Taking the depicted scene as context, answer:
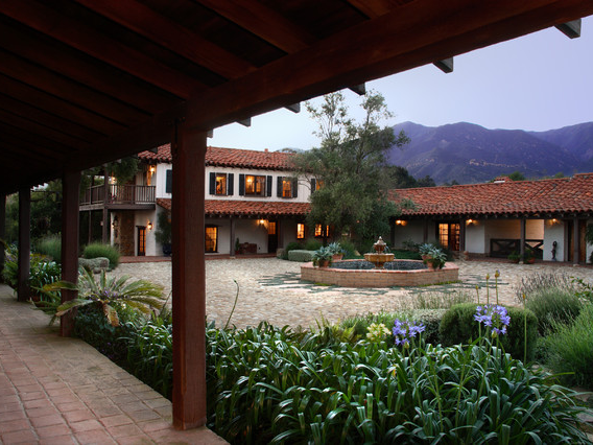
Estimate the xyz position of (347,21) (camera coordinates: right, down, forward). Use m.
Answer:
(0.24, -0.93, 2.20)

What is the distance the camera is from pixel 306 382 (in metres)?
3.61

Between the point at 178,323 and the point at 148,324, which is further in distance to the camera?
the point at 148,324

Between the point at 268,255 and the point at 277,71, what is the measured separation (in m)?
24.2

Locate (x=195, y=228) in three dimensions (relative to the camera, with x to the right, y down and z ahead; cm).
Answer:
(-74, 4, 349)

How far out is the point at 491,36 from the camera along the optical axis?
170cm

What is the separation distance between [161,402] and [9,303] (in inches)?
263

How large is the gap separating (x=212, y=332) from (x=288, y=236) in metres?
23.7

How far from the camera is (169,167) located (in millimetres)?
24953

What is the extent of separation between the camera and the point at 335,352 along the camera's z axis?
12.8 ft

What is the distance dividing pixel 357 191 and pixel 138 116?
19.1 m

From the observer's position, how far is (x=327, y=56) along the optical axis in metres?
2.20

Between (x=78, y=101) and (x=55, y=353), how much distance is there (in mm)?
3217

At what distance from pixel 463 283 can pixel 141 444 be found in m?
13.0

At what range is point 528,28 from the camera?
1646mm

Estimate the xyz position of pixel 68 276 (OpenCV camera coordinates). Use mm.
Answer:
(-3198, 754, 6645)

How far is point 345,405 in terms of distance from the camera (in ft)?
9.84

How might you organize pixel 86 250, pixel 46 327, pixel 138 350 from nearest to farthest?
pixel 138 350 → pixel 46 327 → pixel 86 250

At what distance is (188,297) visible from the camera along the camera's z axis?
348 centimetres

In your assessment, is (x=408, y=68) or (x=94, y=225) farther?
(x=94, y=225)

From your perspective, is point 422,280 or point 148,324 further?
point 422,280

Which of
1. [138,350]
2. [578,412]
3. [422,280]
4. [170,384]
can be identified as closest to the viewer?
[578,412]

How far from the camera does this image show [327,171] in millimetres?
23547
